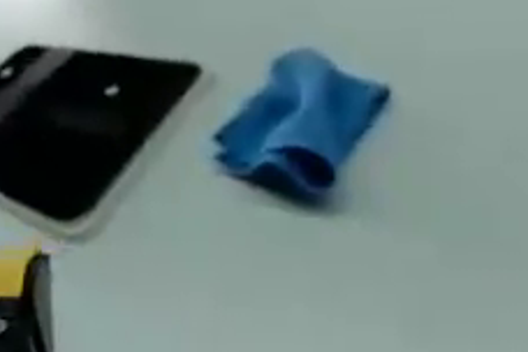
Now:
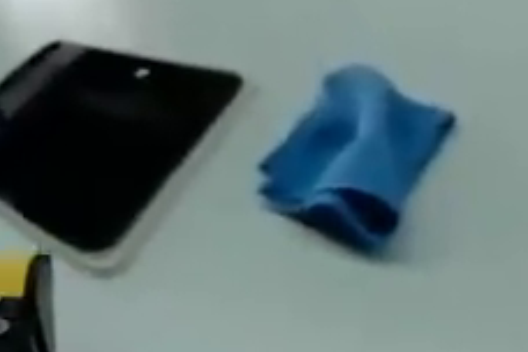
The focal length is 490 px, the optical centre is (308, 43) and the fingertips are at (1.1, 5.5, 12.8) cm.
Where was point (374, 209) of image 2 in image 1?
[312, 164]
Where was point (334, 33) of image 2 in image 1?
[284, 26]
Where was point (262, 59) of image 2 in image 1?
[220, 51]
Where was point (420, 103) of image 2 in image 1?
[357, 78]
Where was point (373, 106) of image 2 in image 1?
[315, 82]
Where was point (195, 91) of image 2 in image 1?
[158, 80]
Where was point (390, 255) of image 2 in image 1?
[330, 208]
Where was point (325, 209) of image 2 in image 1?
[269, 167]
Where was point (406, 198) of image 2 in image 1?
[344, 161]
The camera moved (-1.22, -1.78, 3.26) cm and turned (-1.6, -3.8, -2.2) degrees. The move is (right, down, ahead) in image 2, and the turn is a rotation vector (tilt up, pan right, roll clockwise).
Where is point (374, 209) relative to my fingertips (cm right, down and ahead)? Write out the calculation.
In image 1: (312, 164)
Lens distortion: too large to triangulate
Depth by eye ≈ 19.7 cm
Right of the camera ≈ 2.7 cm
Down from the camera ≈ 7.0 cm
From the fingertips = (right, down, depth) - fingertips = (2.7, 7.0, 19.7) - (1.1, 5.5, 12.8) = (1.6, 1.5, 6.9) cm
If I closed now, would that point be between the fingertips? no
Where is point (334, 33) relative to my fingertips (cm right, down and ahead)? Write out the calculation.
In image 1: (284, 26)
Lens distortion: small
Corrected for the turn = (284, 26) rotated by (1.6, 3.8, 2.2) degrees = (317, 12)
Disparity in y = 12 - 33 = -21 px
Pixels from centre = 12 - 43 = -31 px
Depth = (focal length × move down - pixels from centre × move ahead) / disparity = (490 × (-1.78) - (-31) × 3.26) / (-21) = (-872.2 - (-101.06)) / (-21) = -771.14 / (-21) = 36.7 cm
Right of the camera = (x - centre x) × depth / focal length = (334 - 308) × 36.7 / 490 = 1.9 cm
Down from the camera = (y - centre y) × depth / focal length = (33 - 43) × 36.7 / 490 = -0.7 cm
From the fingertips = (right, down, depth) - fingertips = (1.9, -0.7, 36.7) - (1.1, 5.5, 12.8) = (0.8, -6.2, 23.9) cm
If I closed now, would that point be between the fingertips? no
